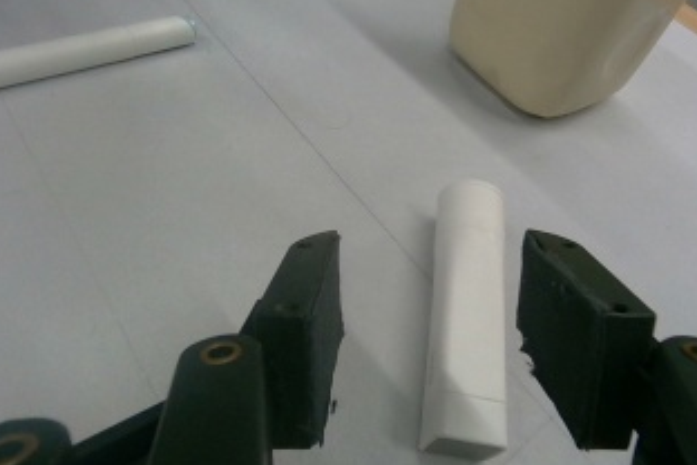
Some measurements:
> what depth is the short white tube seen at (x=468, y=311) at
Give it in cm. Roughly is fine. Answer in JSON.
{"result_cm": 14}
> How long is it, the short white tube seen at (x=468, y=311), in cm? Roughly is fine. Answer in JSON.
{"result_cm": 9}
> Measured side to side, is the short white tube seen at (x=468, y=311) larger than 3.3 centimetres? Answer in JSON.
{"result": false}
